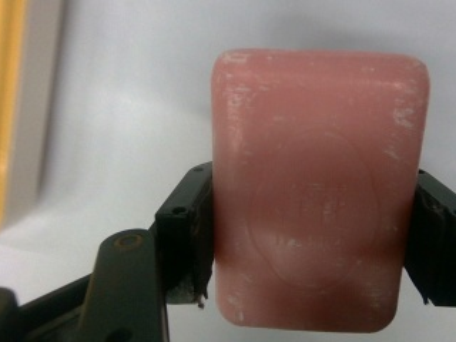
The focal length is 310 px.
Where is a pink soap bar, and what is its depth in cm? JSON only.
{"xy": [318, 110], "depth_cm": 6.3}
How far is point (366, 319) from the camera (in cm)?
7.5
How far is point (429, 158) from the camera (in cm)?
15.7
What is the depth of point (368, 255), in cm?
7.1
